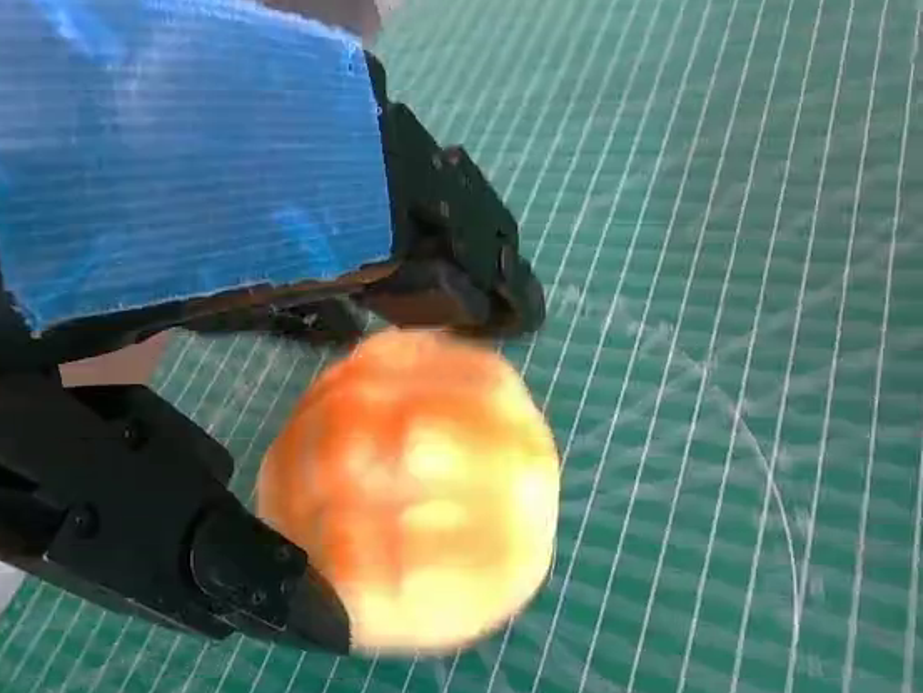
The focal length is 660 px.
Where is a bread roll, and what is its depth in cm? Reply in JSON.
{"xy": [413, 486], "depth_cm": 13.8}
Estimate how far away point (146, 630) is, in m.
0.190
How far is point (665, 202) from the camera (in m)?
0.209
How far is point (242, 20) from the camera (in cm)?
6.7
